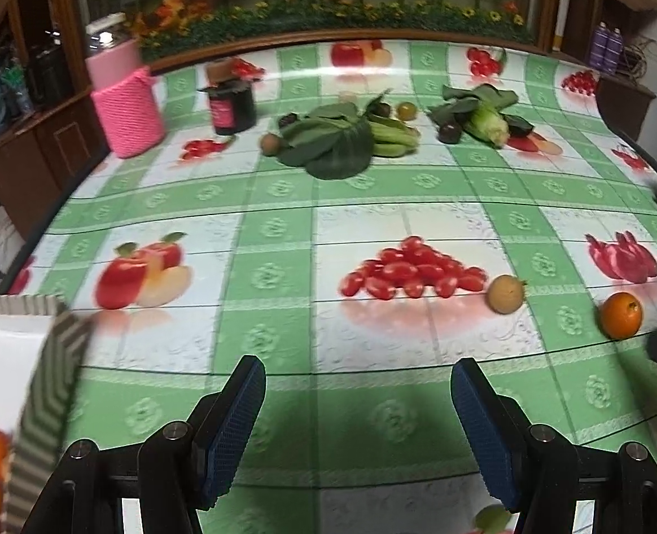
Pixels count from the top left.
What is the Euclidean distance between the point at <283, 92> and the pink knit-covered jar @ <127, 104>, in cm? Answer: About 22.6 cm.
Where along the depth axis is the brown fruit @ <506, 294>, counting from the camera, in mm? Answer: About 182 mm.
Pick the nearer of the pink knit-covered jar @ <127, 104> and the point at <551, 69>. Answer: The pink knit-covered jar @ <127, 104>.
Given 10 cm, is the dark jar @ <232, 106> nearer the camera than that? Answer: No.
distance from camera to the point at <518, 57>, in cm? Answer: About 42.2 cm.
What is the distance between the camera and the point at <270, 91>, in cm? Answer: About 46.9 cm.
